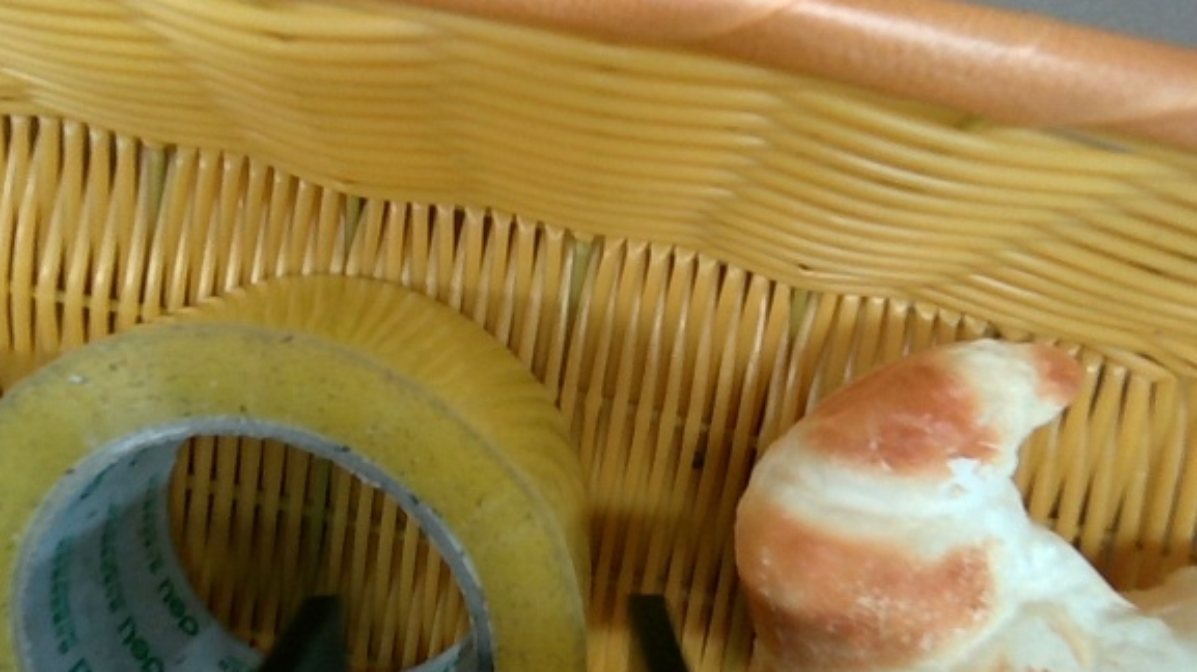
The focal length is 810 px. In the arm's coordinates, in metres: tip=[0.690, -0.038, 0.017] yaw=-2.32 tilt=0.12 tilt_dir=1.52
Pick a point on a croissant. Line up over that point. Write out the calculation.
Croissant: at (909, 594)
Going straight down, the gripper lands at: (485, 629)
Error right in the picture ≈ 0.071 m
Error up in the picture ≈ 0.026 m
Picture right, in the arm's axes = (cos(yaw), sin(yaw)) = (cos(-2.32), sin(-2.32)) = (-0.681, -0.732)
Picture up, in the arm's axes = (-sin(yaw), cos(yaw)) = (0.732, -0.681)
Move = error right × picture right + error up × picture up = 0.071 × (-0.681, -0.732) + 0.026 × (0.732, -0.681) = (-0.029, -0.070) m
Goal = tip + move = (0.690, -0.038) + (-0.029, -0.070) = (0.661, -0.108) m
Distance to move = √((-0.029)² + (-0.070)²) = 0.076 m
Lined up already (within 0.02 m)? 0.076 ≥ 0.02, so no
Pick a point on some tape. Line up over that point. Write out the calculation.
Tape: at (61, 612)
Going straight down, the gripper lands at: (485, 629)
Error right in the picture ≈ -0.072 m
Error up in the picture ≈ 0.017 m
Picture right, in the arm's axes = (cos(yaw), sin(yaw)) = (cos(-2.32), sin(-2.32)) = (-0.681, -0.732)
Picture up, in the arm's axes = (-sin(yaw), cos(yaw)) = (0.732, -0.681)
Move = error right × picture right + error up × picture up = -0.072 × (-0.681, -0.732) + 0.017 × (0.732, -0.681) = (0.061, 0.041) m
Goal = tip + move = (0.690, -0.038) + (0.061, 0.041) = (0.751, 0.003) m
Distance to move = √(0.061² + 0.041²) = 0.073 m
Lined up already (within 0.02 m)? 0.073 ≥ 0.02, so no
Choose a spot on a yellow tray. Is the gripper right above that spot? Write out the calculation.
Yellow tray: at (720, 183)
Going straight down, the gripper lands at: (485, 629)
Error right in the picture ≈ 0.042 m
Error up in the picture ≈ 0.090 m
Picture right, in the arm's axes = (cos(yaw), sin(yaw)) = (cos(-2.32), sin(-2.32)) = (-0.681, -0.732)
Picture up, in the arm's axes = (-sin(yaw), cos(yaw)) = (0.732, -0.681)
Move = error right × picture right + error up × picture up = 0.042 × (-0.681, -0.732) + 0.090 × (0.732, -0.681) = (0.037, -0.092) m
Goal = tip + move = (0.690, -0.038) + (0.037, -0.092) = (0.727, -0.130) m
Distance to move = √(0.037² + (-0.092)²) = 0.099 m
Lined up (within 0.02 m)? 0.099 ≥ 0.02, so no
